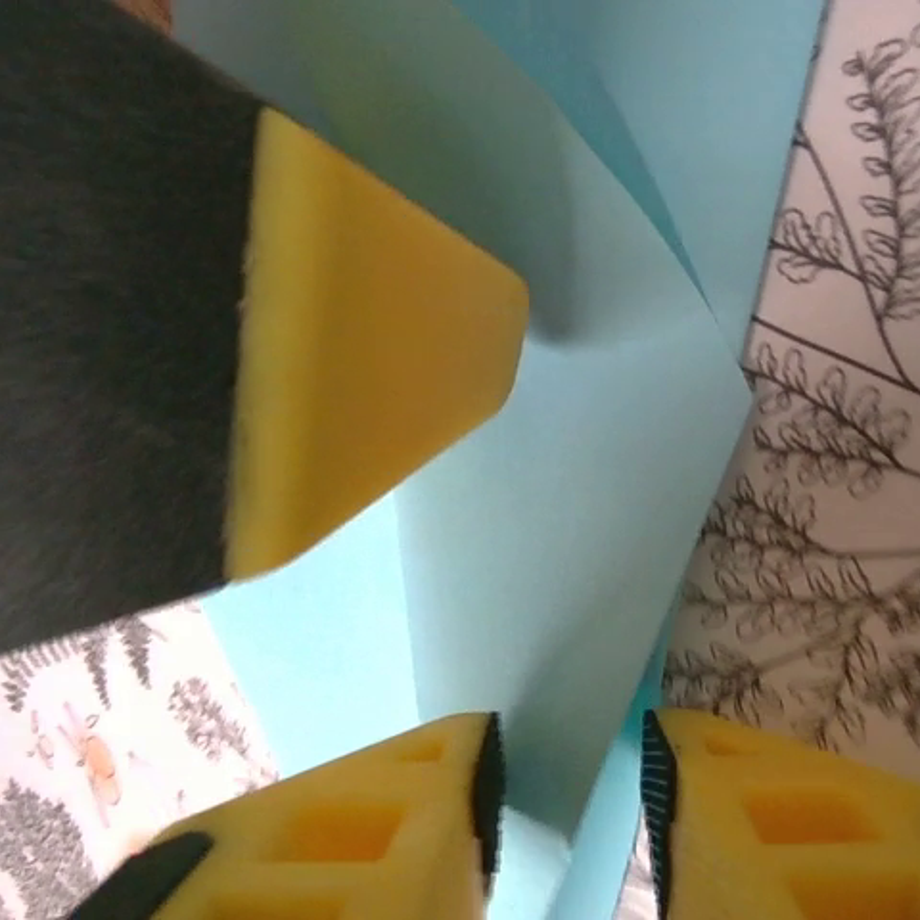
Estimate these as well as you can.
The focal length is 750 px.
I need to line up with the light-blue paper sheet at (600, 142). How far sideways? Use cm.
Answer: 0.3 to the right
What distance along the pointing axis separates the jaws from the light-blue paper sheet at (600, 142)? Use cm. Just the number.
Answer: 2.4
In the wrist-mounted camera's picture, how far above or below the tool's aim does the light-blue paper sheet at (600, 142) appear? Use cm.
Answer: 6.8 up
